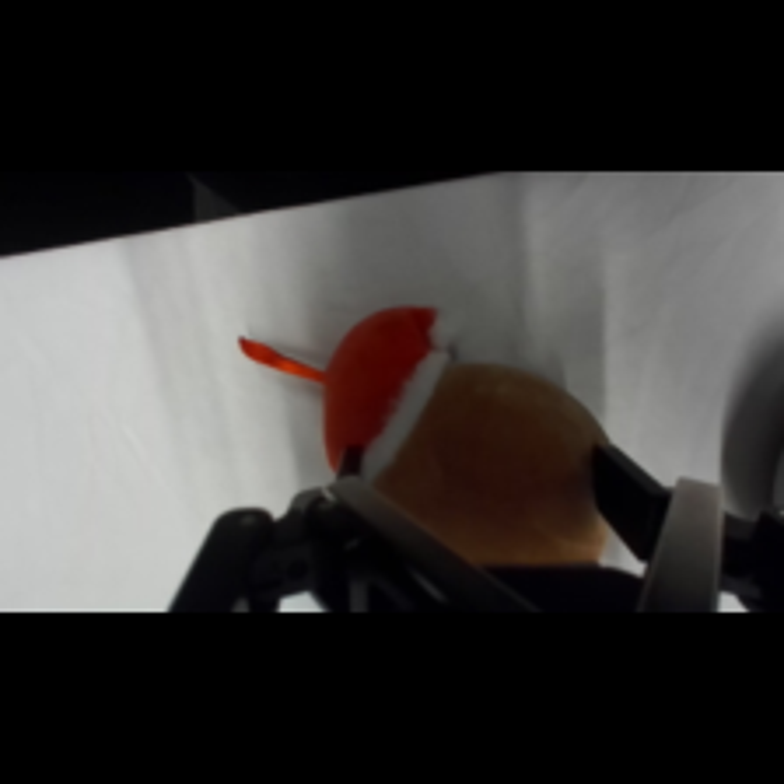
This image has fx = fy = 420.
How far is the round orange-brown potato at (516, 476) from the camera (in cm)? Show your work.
Physical size ≈ 7.1 cm
Opposite edges: (422, 417), (602, 531)
Size in the image = √((602 − 422)² + (531 − 417)²) = 213 px
Distance = focal length × physical size / size in the image = 420 × 7.1 / 213 = 14.0 cm
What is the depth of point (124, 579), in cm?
23.1
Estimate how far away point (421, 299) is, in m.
0.199
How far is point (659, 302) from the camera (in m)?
0.199
